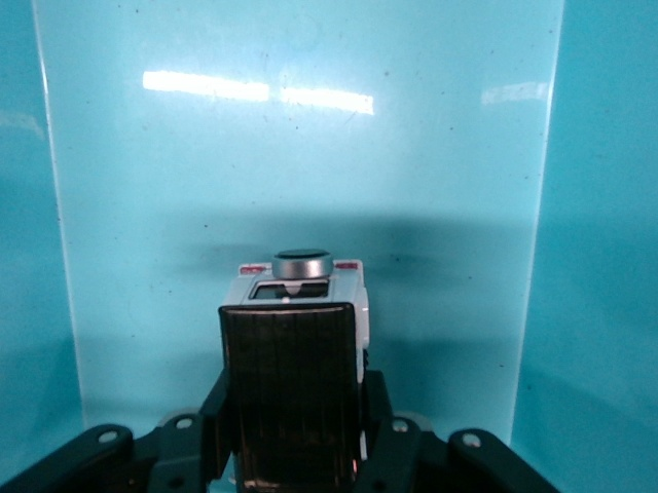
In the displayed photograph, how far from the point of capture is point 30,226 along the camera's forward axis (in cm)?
16.4

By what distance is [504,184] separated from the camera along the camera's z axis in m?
0.178

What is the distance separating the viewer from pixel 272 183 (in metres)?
0.176

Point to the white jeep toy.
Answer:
(299, 298)

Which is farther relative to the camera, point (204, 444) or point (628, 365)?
point (628, 365)

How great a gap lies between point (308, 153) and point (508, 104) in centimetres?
8.9

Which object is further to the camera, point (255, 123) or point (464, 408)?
point (464, 408)

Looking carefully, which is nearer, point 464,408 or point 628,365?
point 628,365

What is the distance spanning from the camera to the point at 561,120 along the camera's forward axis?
16.6 cm

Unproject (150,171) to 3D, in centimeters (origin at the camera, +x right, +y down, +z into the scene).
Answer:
(-8.0, -3.4, 17.5)

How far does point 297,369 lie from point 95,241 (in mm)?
120

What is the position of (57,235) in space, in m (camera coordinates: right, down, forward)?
(-0.124, -0.006, 0.178)

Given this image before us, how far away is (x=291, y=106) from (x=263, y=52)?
2.4 cm

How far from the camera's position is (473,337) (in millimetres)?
193

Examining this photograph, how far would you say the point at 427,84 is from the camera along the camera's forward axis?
169 mm

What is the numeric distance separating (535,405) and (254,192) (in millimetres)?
163

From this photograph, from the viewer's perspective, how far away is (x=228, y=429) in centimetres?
13.6

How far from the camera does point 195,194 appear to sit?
6.96 inches
